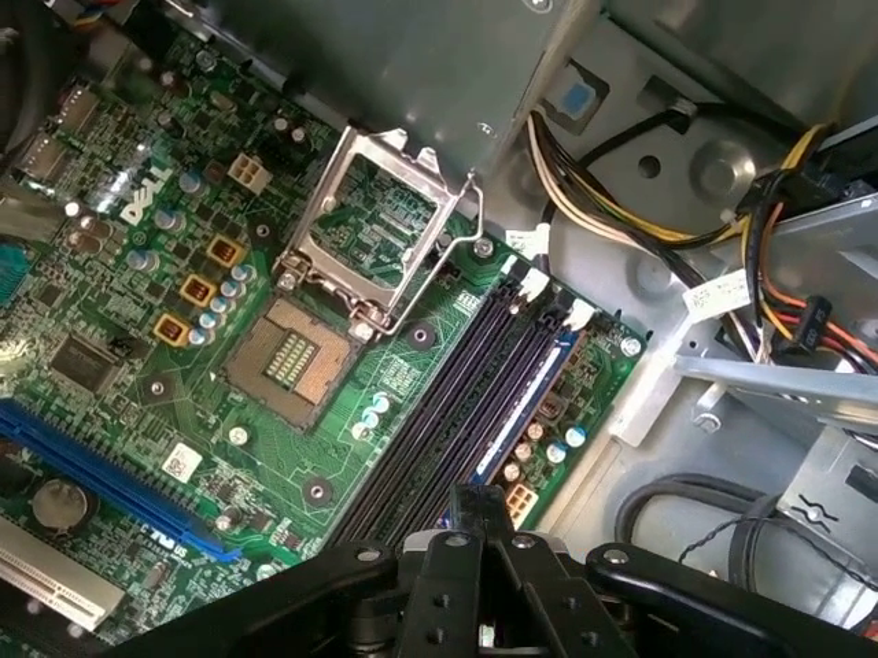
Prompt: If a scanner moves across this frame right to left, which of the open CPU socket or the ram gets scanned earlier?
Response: the ram

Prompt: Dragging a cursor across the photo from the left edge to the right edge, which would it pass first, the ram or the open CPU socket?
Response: the open CPU socket

